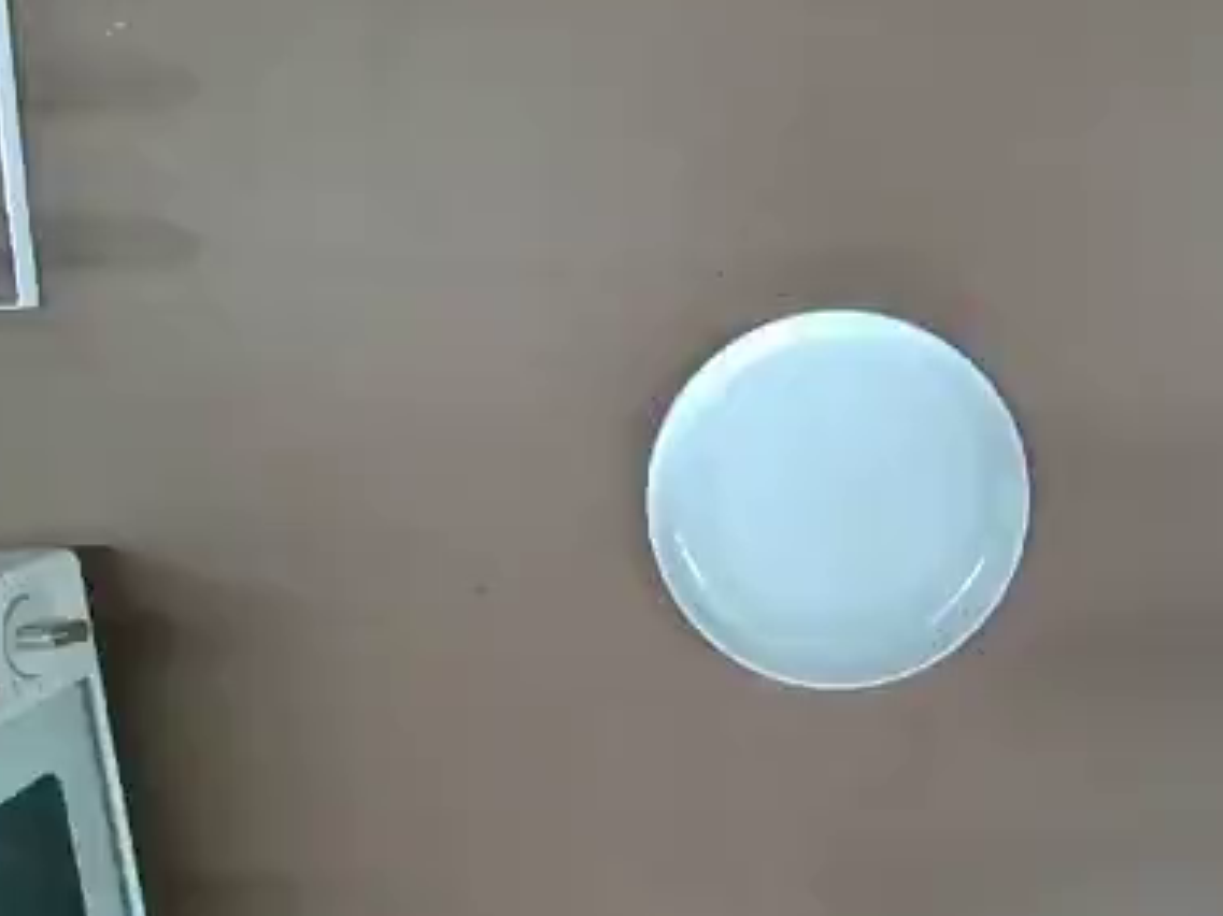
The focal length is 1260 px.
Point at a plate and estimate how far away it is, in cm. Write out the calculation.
Location: (837, 469)
Endpoints: (646, 499), (1027, 499)
Size in pixels = 1027 - 646 = 381 px
Physical size ≈ 18.4 cm
Distance from the camera = focal length × physical size / size in pixels = 1260 × 18.4 / 381 = 60.9 cm
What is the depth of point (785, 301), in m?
0.60
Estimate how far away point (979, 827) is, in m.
0.66
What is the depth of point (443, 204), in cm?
59.5
